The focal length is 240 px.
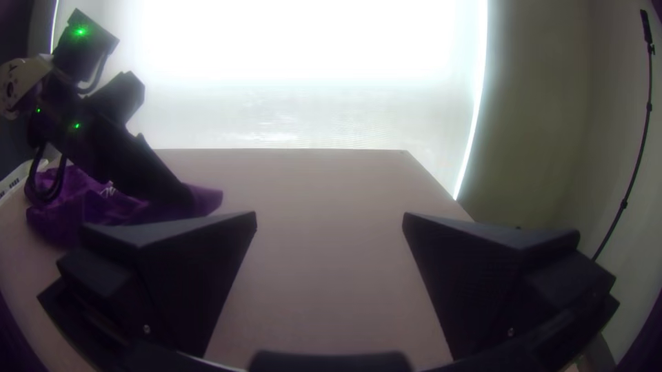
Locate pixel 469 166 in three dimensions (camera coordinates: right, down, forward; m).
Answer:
(0.500, 0.031, 0.758)

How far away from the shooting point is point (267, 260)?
239mm

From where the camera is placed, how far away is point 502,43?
547mm

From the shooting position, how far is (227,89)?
23.92 inches

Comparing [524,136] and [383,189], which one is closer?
[383,189]

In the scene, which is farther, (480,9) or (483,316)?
(480,9)

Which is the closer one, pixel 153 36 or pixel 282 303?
pixel 282 303

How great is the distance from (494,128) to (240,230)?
0.793 m

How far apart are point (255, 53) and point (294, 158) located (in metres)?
0.323

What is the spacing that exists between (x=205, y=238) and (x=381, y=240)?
250mm

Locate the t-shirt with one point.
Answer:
(69, 214)

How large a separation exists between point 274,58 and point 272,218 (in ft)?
1.499

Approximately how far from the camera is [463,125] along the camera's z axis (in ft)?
2.336

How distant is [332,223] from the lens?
12.20 inches

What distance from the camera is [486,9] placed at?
554 millimetres

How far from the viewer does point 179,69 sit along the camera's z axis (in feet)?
1.859

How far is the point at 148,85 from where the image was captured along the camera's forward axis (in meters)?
0.566

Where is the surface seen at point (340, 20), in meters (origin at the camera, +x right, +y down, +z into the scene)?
(0.024, -0.375, 0.568)
